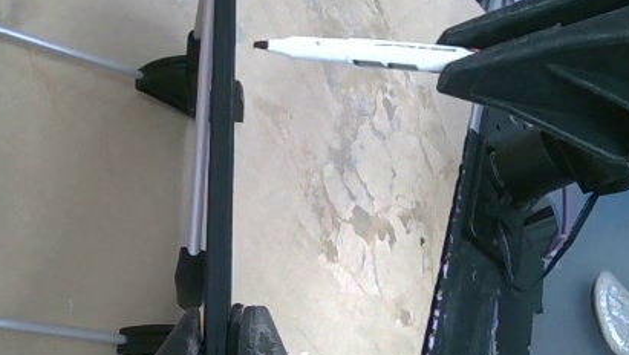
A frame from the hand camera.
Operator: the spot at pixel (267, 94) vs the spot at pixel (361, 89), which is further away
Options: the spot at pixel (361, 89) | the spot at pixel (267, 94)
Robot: the spot at pixel (361, 89)
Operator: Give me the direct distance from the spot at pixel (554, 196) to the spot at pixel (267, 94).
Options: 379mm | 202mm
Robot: 379mm
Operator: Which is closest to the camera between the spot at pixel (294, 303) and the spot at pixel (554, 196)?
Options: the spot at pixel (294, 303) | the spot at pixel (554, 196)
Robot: the spot at pixel (294, 303)
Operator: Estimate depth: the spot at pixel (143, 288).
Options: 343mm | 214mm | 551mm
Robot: 343mm
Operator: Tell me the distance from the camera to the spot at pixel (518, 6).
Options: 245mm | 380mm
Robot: 245mm
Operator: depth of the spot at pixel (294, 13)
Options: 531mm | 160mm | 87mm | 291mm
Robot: 531mm
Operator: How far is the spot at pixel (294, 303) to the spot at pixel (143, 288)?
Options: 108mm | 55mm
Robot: 108mm
